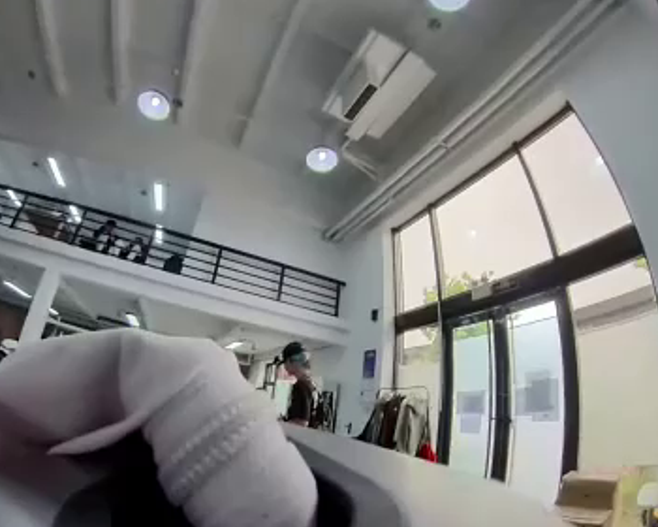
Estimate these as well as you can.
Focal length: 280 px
In this picture, how far from the camera is the spot at pixel <258, 315>?
4.83 m
Tell me the distance from the camera to the spot at pixel <457, 271>.
4.20 m
In this image, which is closer: the spot at pixel <104, 100> or the spot at pixel <188, 226>?
the spot at pixel <104, 100>
So how far is the spot at pixel <314, 115> from the spot at pixel <258, 315>?
3.89 m
Does the spot at pixel <314, 115> fall at a range of less than 2 m from the camera? Yes or no?
no
Depth reading at the spot at pixel <158, 157>?
5.15 m
Along the viewing direction, how far away is the spot at pixel <311, 303>?
5.70 m
Please estimate how far the spot at pixel <158, 157> lies from the spot at pixel <104, 100>.
1.87 m
